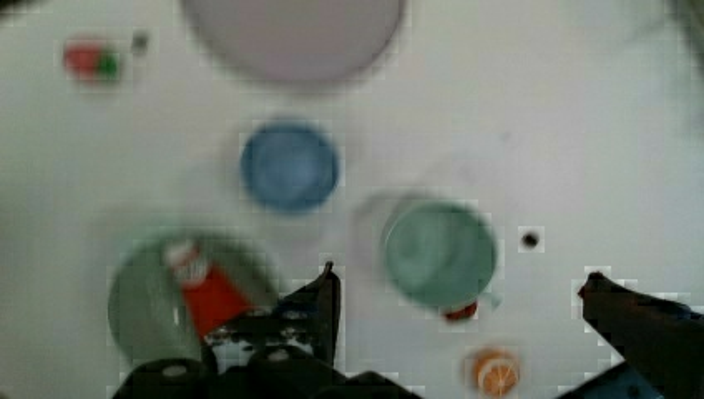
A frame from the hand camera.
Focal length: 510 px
the spot at x=283, y=356 camera range: 100 mm.
the spot at x=580, y=280 camera range: 587 mm.
the spot at x=171, y=366 camera range: 96 mm.
the spot at x=643, y=344 camera range: 136 mm.
the spot at x=643, y=286 camera range: 583 mm.
